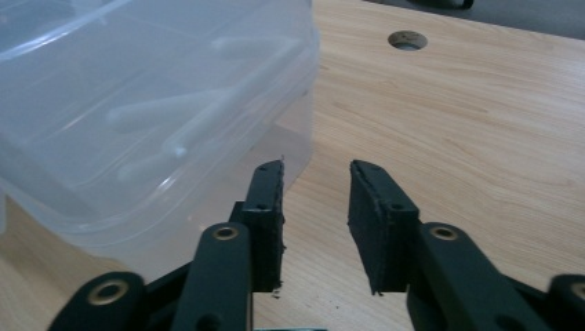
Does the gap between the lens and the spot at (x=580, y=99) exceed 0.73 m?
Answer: no
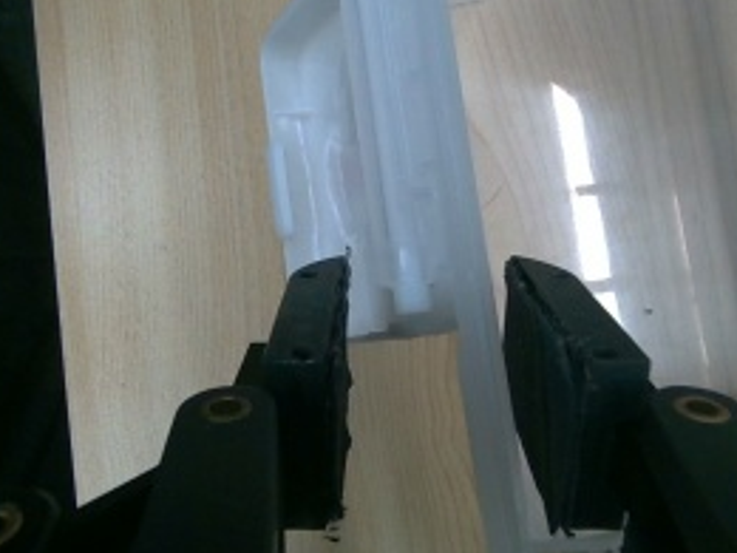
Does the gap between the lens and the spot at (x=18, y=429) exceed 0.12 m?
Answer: yes
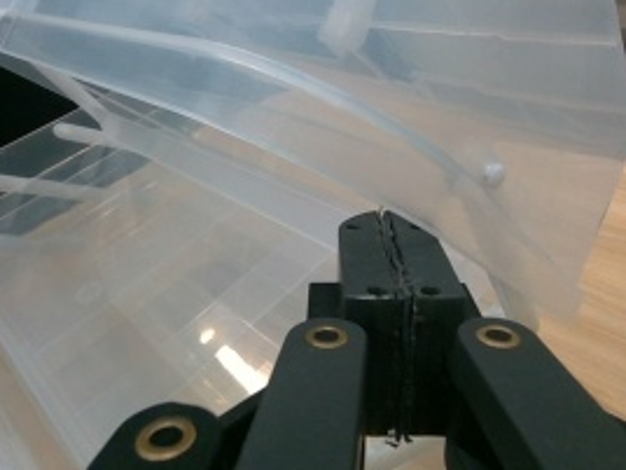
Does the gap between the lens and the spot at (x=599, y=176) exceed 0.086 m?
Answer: yes
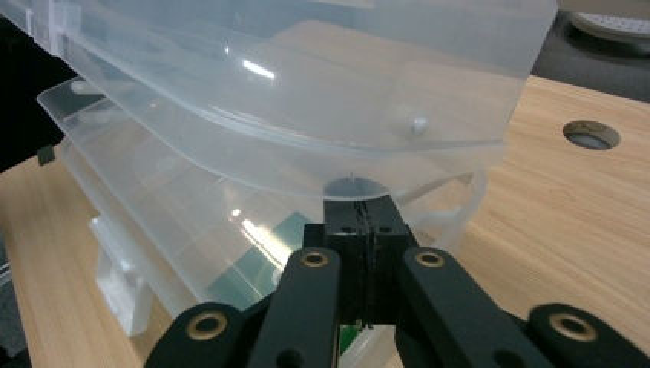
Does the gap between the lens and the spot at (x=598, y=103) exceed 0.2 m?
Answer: yes
